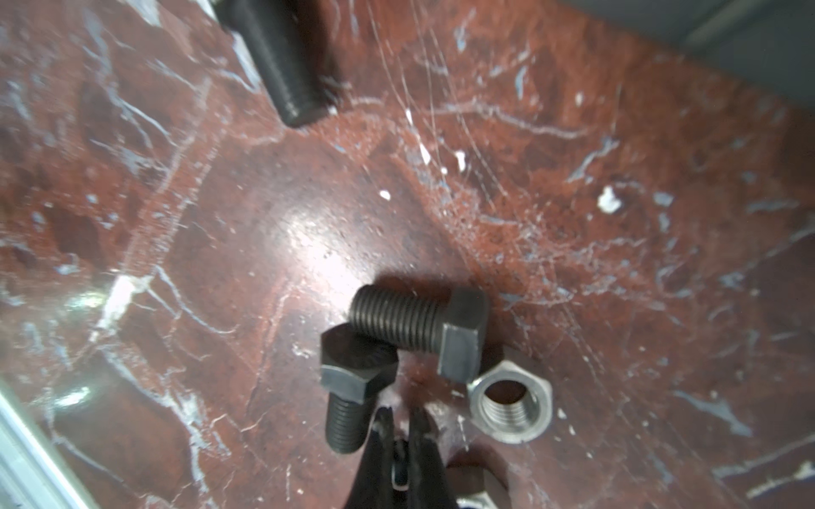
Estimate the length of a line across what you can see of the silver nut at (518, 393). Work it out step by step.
Actual span ≈ 2.6 cm
Edge pixels: (483, 432), (542, 368)
Apparent span = √((542 − 483)² + (432 − 368)²) = 87 px
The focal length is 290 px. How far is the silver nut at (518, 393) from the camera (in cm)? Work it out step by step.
Distance = focal length × actual span ÷ apparent span = 290 × 2.6 ÷ 87 = 8.7 cm
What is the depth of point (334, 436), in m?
0.097
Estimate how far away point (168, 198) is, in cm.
11.6
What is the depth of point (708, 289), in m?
0.079
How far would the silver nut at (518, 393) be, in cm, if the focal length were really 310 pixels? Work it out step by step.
Distance = focal length × actual span ÷ apparent span = 310 × 2.6 ÷ 87 = 9.3 cm
